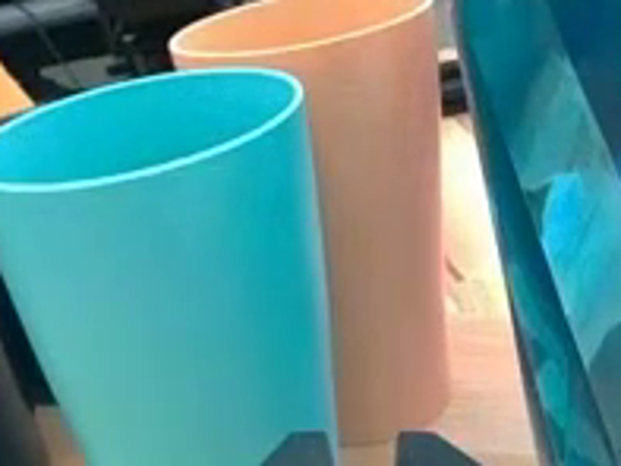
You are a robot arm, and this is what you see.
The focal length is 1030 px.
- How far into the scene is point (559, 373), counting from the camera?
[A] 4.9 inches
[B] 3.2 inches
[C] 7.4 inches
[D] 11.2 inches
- [C]
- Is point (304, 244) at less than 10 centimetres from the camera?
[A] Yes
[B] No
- [B]
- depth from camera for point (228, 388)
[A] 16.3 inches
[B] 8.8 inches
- [B]
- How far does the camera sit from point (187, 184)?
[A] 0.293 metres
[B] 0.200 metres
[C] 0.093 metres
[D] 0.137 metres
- [B]
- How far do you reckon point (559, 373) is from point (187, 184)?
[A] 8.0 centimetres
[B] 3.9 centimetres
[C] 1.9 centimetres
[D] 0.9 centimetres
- [A]
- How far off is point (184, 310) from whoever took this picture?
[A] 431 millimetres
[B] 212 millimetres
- [B]
